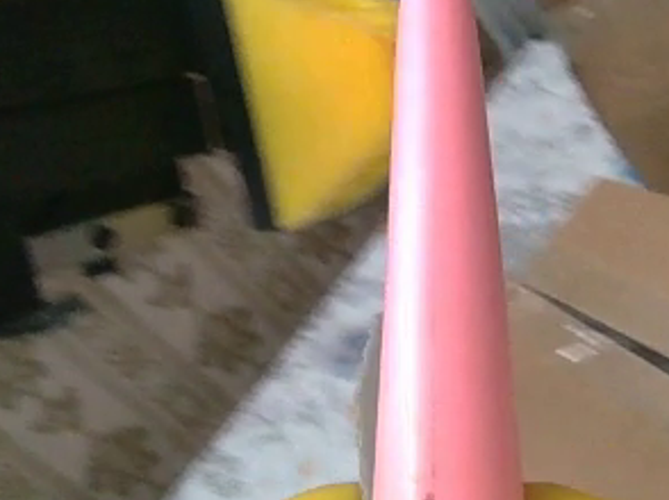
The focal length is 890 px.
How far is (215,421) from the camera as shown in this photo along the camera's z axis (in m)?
0.880

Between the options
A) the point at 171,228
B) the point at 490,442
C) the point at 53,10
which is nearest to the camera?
the point at 490,442

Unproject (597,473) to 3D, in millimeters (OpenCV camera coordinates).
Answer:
(94, 80, 313)

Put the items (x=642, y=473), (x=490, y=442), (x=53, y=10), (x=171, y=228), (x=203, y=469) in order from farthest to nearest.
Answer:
1. (x=203, y=469)
2. (x=642, y=473)
3. (x=171, y=228)
4. (x=53, y=10)
5. (x=490, y=442)

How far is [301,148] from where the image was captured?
19.0cm

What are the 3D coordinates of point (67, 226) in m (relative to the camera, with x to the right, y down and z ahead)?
(-0.059, -0.006, 0.207)

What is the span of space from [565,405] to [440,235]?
27.5 centimetres

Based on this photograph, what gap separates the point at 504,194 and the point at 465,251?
70.3cm

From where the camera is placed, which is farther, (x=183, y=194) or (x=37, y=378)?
(x=37, y=378)

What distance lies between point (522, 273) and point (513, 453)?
0.343m

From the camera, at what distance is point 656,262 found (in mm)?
363

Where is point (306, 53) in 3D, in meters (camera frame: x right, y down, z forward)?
(-0.005, -0.039, 0.178)

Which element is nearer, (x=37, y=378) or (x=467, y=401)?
(x=467, y=401)

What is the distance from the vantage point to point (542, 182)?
747mm

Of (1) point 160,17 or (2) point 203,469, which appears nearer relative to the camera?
(1) point 160,17

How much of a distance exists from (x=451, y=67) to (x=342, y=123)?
0.241 feet

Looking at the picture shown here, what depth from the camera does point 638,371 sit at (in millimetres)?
332

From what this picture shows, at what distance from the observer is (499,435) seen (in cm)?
7.7

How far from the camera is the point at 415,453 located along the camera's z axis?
2.96 inches

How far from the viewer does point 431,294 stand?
8.4cm

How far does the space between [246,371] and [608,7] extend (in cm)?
57.0

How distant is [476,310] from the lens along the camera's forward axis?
8.3 cm

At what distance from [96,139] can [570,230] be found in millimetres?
266
